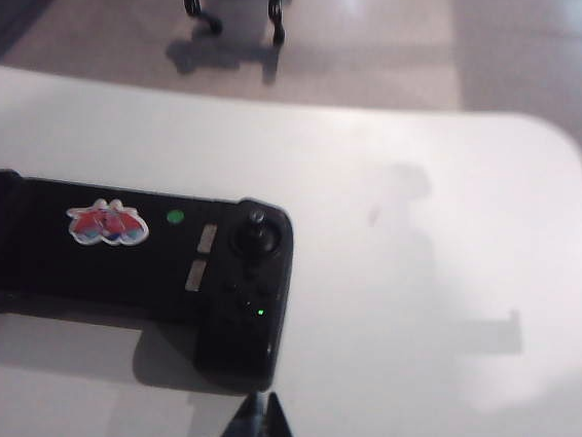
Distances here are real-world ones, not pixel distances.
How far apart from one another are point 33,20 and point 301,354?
1.96 meters

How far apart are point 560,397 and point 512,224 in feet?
0.38

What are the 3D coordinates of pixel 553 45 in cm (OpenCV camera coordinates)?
(98.7, -64.9, 173.3)

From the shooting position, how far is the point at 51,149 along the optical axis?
35.6 cm

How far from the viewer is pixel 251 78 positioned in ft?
5.17

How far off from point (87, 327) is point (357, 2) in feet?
6.30

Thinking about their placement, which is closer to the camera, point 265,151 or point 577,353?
point 577,353

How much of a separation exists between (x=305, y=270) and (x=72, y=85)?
0.27 metres

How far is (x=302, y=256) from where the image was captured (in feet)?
0.99

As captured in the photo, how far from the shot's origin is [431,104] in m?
1.50

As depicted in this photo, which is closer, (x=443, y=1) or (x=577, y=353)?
(x=577, y=353)

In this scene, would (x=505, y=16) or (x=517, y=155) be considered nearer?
(x=517, y=155)

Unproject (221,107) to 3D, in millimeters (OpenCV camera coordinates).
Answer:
(-57, -92, 390)

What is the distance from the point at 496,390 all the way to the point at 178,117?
0.973 ft

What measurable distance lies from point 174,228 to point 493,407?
203mm

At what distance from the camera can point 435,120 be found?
1.258 feet

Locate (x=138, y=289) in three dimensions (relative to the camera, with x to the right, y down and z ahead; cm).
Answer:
(-8.2, 3.8, 25.4)

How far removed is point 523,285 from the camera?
11.48 inches

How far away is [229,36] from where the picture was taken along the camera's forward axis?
5.681 feet

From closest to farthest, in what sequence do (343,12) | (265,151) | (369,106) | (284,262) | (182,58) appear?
(284,262) < (265,151) < (369,106) < (182,58) < (343,12)

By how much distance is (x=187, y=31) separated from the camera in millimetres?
1747

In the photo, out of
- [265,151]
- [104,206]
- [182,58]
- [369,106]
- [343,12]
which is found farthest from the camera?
[343,12]

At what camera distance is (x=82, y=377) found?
0.25 meters
